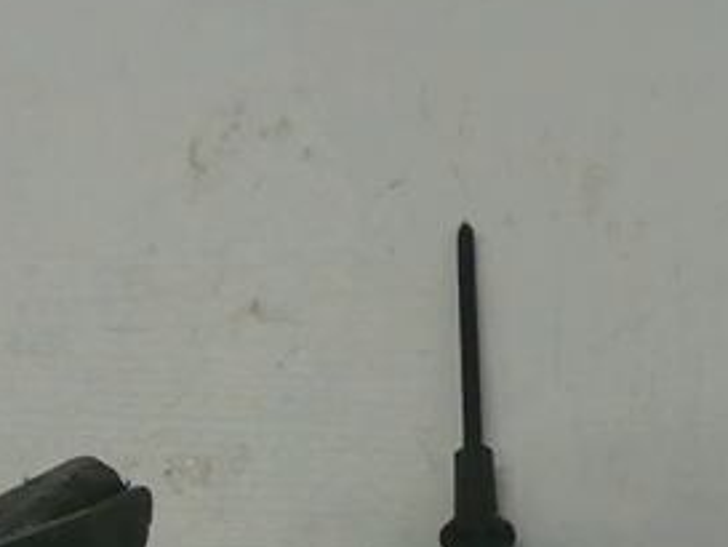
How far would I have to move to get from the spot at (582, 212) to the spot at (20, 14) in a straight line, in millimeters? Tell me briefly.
Approximately 170 mm.
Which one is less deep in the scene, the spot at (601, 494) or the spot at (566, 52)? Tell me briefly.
Should be the spot at (601, 494).
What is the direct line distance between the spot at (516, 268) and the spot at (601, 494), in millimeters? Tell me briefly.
I'd say 63 mm.
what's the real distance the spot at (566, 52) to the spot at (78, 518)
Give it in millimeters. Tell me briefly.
Roughly 231 mm.
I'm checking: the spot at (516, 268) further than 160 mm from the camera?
yes
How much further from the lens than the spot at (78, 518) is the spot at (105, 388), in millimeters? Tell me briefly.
Around 144 mm, I think.
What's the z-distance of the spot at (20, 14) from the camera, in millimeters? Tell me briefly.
345 mm from the camera.
